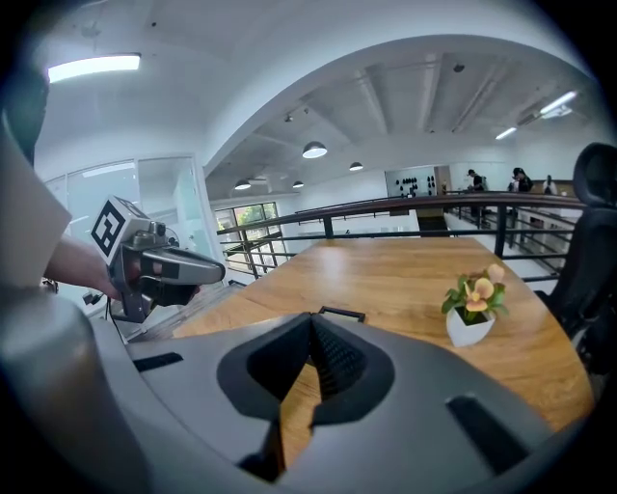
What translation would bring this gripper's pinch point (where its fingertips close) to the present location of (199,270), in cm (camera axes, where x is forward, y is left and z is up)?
(4.1, 12.6, 2.0)

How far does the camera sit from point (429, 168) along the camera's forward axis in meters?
4.27

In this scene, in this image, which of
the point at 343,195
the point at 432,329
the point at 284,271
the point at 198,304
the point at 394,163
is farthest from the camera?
the point at 343,195

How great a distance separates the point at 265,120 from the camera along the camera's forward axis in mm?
1313

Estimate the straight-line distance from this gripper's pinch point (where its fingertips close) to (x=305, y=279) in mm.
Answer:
458

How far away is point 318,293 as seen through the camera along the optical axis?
44.8 centimetres

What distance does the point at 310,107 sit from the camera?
2594 mm

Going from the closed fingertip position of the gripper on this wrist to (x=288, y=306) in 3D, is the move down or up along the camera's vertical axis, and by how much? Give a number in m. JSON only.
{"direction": "down", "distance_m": 0.135}

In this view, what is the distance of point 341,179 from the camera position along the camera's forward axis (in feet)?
18.94

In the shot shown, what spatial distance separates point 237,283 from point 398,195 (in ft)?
20.68

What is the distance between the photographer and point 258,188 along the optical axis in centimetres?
527.9

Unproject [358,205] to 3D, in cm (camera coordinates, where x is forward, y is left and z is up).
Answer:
(100.2, -34.5, 27.4)

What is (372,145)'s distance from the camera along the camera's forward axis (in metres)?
4.54

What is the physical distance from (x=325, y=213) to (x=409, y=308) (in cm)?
94.4

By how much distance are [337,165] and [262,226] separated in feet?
16.61

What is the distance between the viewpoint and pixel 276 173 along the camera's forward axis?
531.1 cm

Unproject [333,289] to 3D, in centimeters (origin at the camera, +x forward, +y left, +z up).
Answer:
(45.2, -7.3, -15.1)

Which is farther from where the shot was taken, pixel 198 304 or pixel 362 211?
pixel 198 304

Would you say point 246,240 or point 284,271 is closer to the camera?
point 284,271

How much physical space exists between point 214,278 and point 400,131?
630.9 cm

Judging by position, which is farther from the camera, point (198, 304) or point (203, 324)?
point (198, 304)

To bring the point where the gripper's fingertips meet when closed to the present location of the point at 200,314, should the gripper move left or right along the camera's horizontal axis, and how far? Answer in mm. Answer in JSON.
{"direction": "left", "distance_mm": 1513}

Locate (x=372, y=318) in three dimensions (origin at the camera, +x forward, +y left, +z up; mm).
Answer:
(304, -146, -178)

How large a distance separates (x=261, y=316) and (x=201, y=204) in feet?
8.07

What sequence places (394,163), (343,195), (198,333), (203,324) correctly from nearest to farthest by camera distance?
(198,333) < (203,324) < (394,163) < (343,195)

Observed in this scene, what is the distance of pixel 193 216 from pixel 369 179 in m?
5.84

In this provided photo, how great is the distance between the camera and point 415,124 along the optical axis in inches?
132.94
